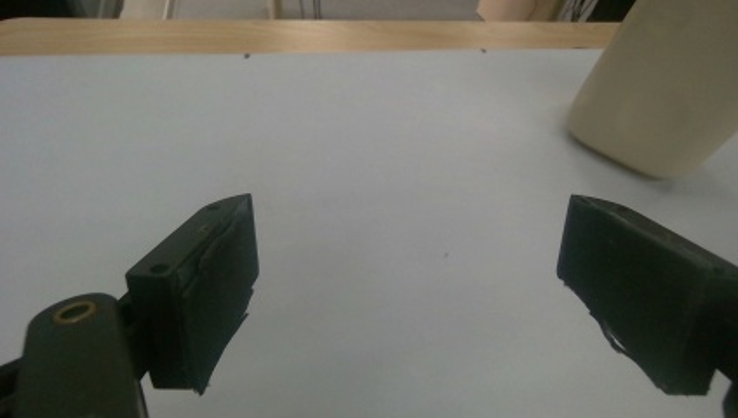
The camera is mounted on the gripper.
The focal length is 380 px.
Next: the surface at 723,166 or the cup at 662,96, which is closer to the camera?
The cup at 662,96, it seems.
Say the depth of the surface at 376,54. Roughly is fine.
I'd say 30 cm.
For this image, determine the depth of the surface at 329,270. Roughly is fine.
17 cm or so.
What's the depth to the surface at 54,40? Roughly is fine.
Roughly 29 cm.
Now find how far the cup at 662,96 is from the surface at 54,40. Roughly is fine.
Approximately 42 cm.
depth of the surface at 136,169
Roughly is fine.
Depth: 19 cm.
